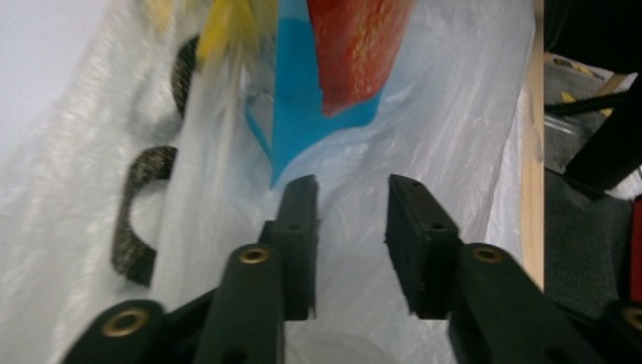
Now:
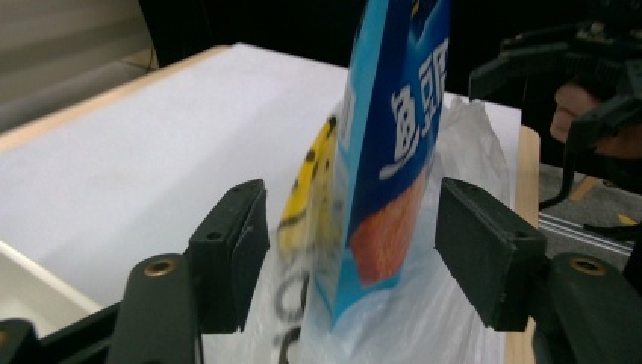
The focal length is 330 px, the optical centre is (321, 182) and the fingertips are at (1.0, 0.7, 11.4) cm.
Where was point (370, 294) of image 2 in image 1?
[332, 135]
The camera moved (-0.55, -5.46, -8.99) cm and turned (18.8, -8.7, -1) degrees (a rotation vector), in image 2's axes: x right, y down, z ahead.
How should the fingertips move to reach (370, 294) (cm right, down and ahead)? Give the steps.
Match in image 1: (332, 135)
Lens distortion: small
Without the rotation = (332, 135) rotated by (-18.8, 8.7, 1) degrees = (383, 245)
Parallax in y = 245 - 294 = -49 px
Pixels from centre = 245 - 182 = 63 px
Depth = (focal length × move down - pixels from centre × move ahead) / parallax = (330 × (-5.46) - 63 × (-8.99)) / (-49) = (-1801.8 - (-566.37)) / (-49) = -1235.43 / (-49) = 25.2 cm
Right of the camera = (x - centre x) × depth / focal length = (370 - 321) × 25.2 / 330 = 3.7 cm
Down from the camera = (y - centre y) × depth / focal length = (294 - 182) × 25.2 / 330 = 8.6 cm
From the fingertips = (right, down, depth) - fingertips = (3.7, 8.6, 25.2) - (1.0, 0.7, 11.4) = (2.7, 7.9, 13.8) cm
Between the fingers? no
